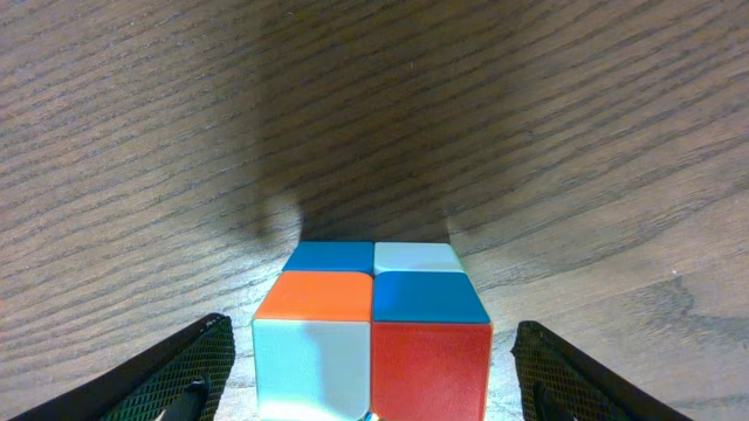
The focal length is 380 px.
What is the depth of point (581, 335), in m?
0.130
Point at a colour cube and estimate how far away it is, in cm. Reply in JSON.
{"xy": [372, 345], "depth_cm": 7.4}
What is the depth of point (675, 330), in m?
0.129
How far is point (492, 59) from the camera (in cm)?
11.1
